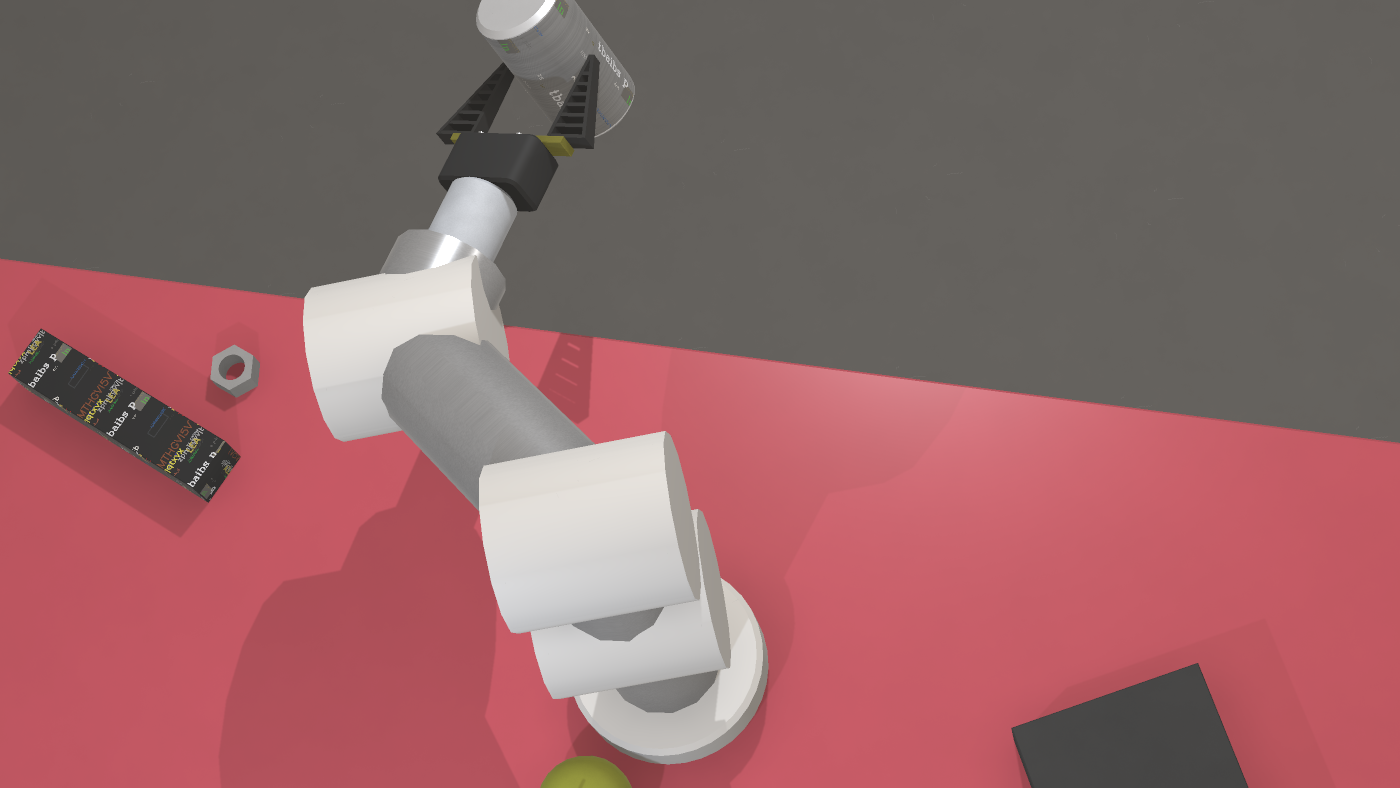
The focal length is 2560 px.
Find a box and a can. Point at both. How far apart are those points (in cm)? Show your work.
Box: at (125, 415), depth ≈ 191.8 cm
Can: at (555, 54), depth ≈ 178.0 cm
Difference across the image ≈ 41.5 cm
Depth difference = 191.8 - 178.0 = 13.8 cm
Straight-line distance = sqrt(difference across the image^2 + depth difference^2) = sqrt(41.5^2 + 13.8^2) = 43.7 cm
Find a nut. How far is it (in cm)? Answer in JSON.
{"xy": [229, 360], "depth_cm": 195.2}
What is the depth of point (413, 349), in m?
1.659
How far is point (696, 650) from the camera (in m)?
1.619
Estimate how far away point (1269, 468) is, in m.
1.800
